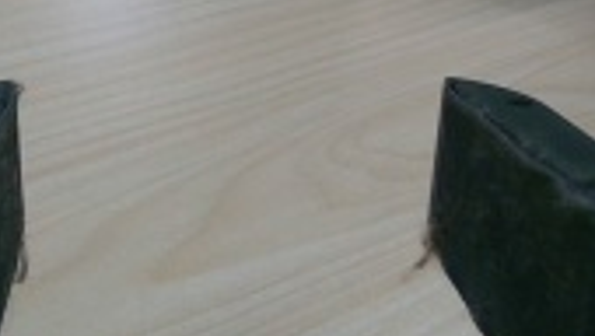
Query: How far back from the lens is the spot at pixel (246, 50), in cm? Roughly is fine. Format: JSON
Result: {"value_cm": 29}
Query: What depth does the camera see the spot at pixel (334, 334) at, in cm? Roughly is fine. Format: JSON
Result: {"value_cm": 18}
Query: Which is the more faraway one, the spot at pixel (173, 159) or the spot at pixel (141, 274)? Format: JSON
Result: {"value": "spot at pixel (173, 159)"}
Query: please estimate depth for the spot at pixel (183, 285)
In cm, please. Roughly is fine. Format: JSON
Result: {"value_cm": 19}
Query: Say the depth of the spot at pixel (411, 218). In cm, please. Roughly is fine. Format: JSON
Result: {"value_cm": 22}
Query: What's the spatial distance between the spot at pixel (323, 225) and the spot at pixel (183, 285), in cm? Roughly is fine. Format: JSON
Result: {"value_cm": 5}
